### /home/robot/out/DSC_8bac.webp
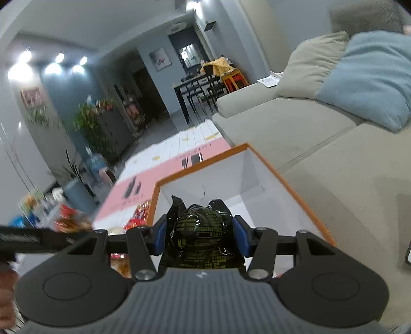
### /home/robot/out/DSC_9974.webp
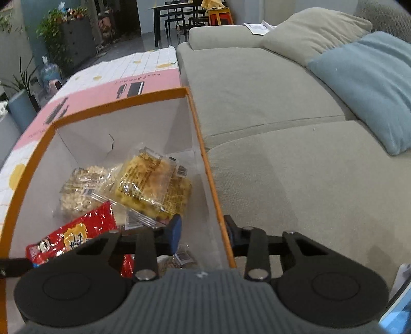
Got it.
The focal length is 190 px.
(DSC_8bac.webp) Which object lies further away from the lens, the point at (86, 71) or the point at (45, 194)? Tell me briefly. the point at (86, 71)
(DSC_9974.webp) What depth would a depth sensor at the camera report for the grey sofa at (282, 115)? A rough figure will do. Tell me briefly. Roughly 0.4 m from the viewpoint.
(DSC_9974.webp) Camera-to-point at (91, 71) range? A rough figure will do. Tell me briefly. The depth is 0.8 m.
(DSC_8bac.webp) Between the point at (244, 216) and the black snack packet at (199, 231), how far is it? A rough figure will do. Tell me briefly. Close to 0.3 m.
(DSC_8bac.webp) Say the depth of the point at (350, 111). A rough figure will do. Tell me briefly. Roughly 0.5 m.
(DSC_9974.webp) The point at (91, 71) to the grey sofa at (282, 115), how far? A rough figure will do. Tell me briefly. 0.9 m or so.
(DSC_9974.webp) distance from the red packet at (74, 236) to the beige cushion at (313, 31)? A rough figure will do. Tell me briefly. About 0.9 m, straight-line.
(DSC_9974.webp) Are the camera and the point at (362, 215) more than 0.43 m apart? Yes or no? No
